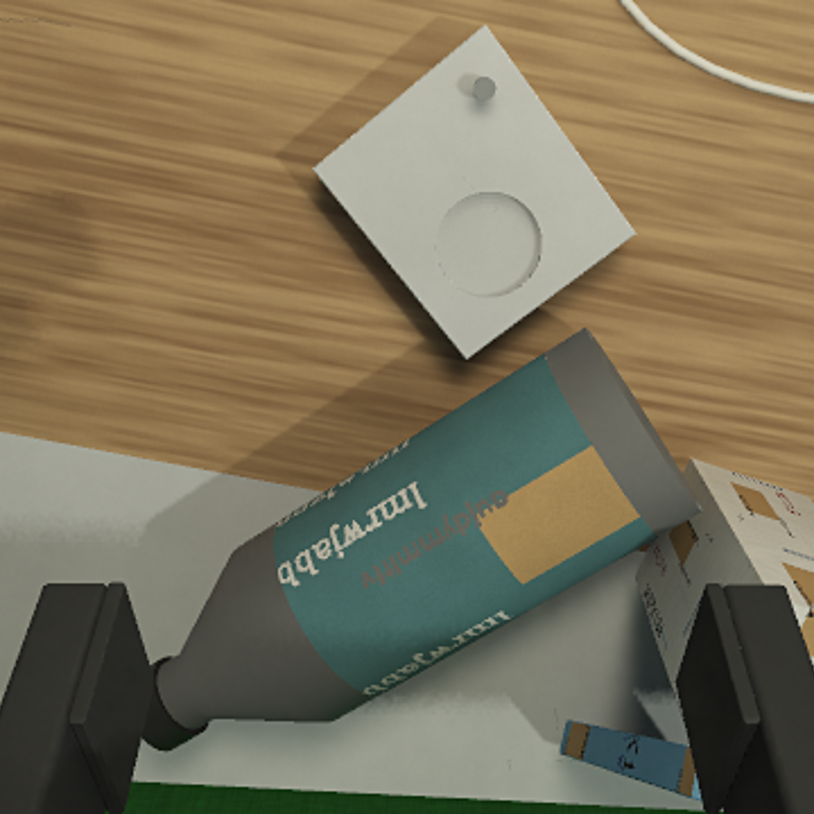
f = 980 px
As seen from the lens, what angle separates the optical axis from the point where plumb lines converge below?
~20°.
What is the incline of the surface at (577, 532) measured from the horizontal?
~11°.
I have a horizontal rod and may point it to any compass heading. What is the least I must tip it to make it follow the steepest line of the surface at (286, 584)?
~45°.
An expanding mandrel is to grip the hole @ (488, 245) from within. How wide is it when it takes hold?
~3 cm.
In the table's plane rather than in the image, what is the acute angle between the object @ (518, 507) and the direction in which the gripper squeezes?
~35°.
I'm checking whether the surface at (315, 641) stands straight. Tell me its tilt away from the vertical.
~79°.
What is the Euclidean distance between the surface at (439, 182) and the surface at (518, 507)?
~10 cm.
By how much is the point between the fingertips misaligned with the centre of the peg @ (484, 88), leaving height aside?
~7 cm.
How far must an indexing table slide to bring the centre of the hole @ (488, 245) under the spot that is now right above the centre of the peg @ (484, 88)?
~5 cm.
